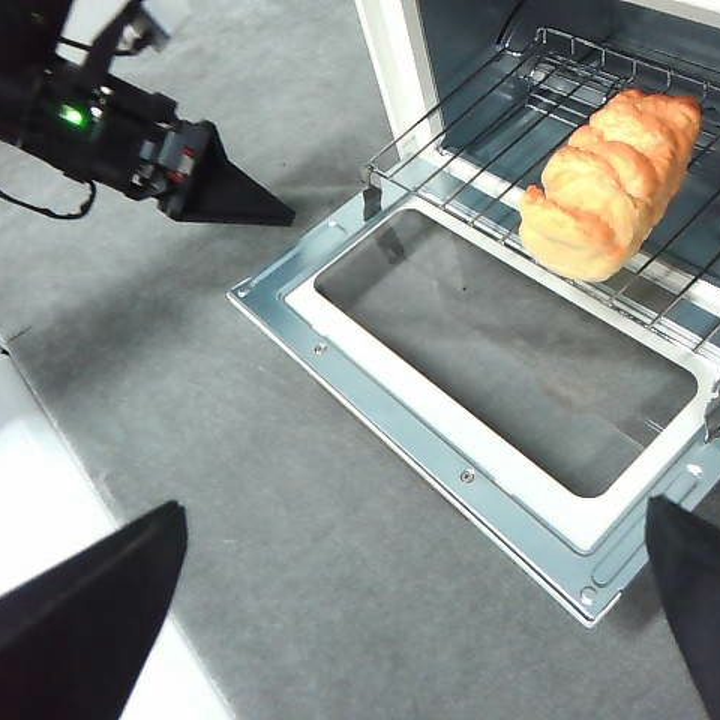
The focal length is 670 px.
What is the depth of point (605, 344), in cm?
40.8
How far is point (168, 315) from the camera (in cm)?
50.0
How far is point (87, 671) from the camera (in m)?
0.092
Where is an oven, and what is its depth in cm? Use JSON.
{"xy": [551, 401], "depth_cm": 39.5}
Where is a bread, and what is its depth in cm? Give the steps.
Pixel: (611, 180)
Endpoints: (547, 266), (675, 96)
Size in pixels = √((675 − 547)² + (266 − 96)²) = 213 px
Actual size ≈ 10.6 cm
Depth = focal length × actual size ÷ size in pixels = 670 × 10.6 ÷ 213 = 33.3 cm
